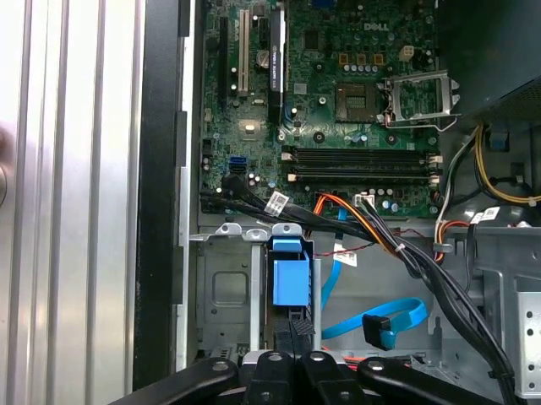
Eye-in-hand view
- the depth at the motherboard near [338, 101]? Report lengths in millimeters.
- about 345 mm
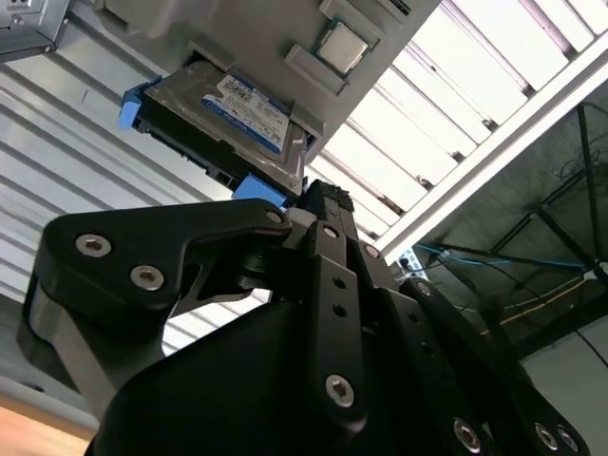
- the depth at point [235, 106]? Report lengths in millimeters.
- about 257 mm
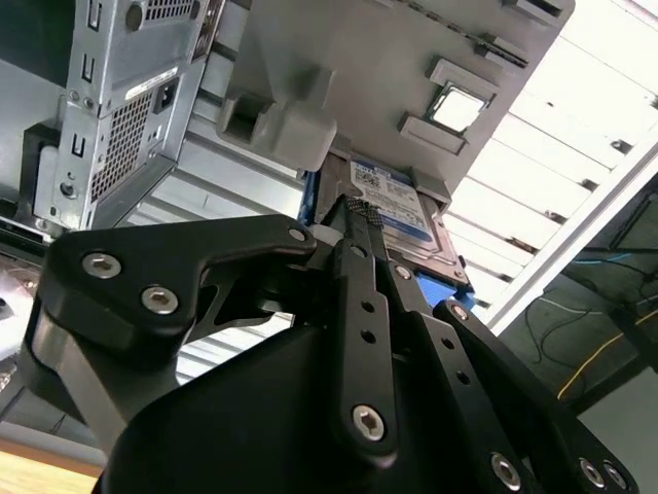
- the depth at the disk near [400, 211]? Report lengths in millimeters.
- about 288 mm
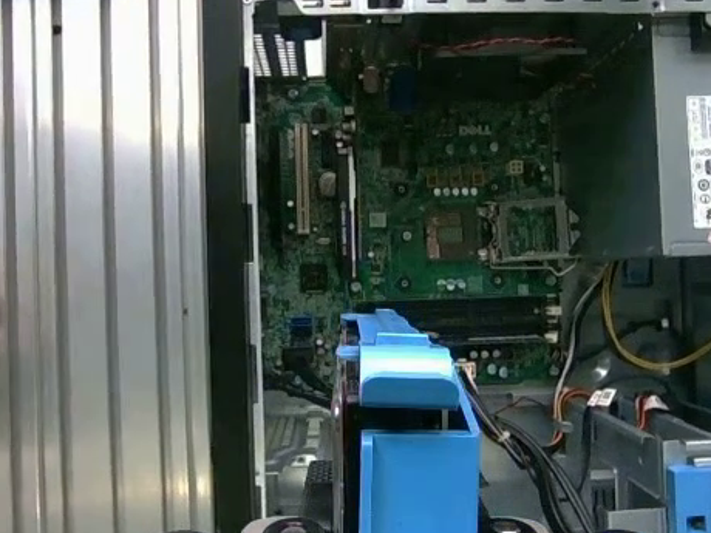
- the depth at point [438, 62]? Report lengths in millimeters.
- about 362 mm
